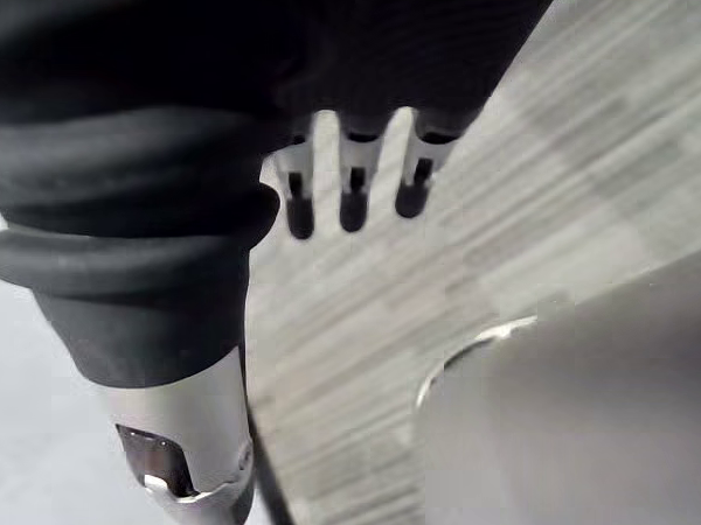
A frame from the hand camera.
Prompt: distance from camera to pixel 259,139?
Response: Looks like 2.1in.

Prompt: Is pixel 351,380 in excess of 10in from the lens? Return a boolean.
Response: True

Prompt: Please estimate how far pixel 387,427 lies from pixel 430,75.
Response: approx 22.8in

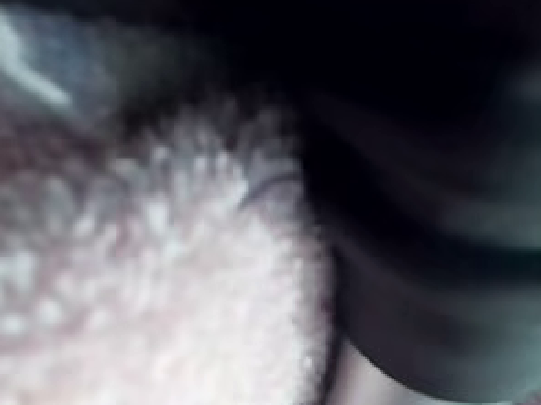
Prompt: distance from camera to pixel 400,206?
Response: Looks like 2.8in.

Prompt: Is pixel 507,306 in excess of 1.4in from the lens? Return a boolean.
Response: True

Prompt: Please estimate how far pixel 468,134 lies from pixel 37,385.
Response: approx 2.3in

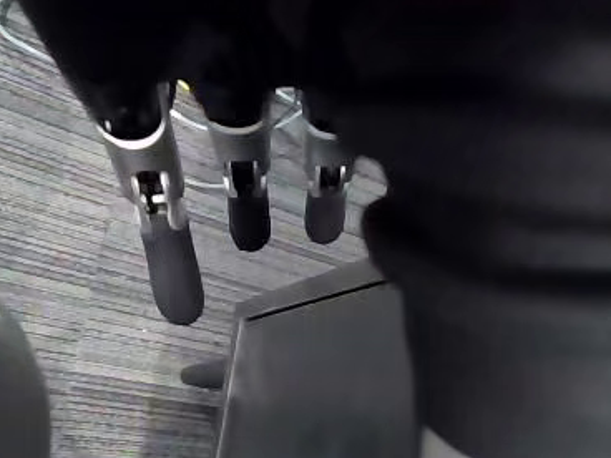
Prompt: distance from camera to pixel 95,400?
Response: Looks like 20.3in.

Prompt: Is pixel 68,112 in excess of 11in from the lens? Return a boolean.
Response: True

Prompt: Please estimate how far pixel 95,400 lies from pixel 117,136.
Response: approx 18.8in

